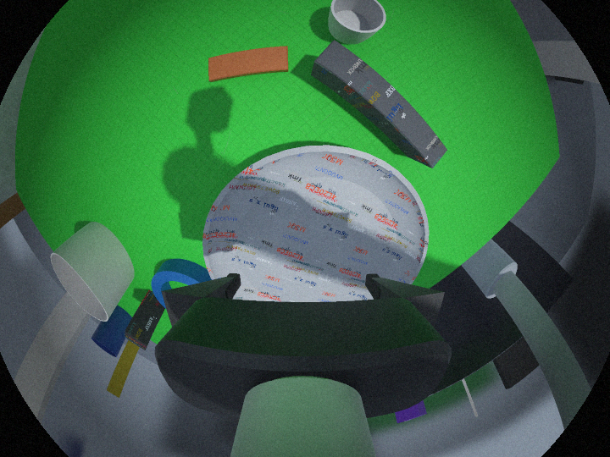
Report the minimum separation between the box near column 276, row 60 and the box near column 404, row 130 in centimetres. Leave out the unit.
1.8
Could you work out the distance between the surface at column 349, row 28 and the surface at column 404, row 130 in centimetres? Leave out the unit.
8.1
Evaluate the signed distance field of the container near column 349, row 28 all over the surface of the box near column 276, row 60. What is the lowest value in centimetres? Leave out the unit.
3.6
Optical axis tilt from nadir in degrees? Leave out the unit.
30
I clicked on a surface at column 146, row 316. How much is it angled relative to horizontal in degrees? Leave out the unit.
90
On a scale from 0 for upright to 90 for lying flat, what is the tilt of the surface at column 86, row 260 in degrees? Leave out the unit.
1
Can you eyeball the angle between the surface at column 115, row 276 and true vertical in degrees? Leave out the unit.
2
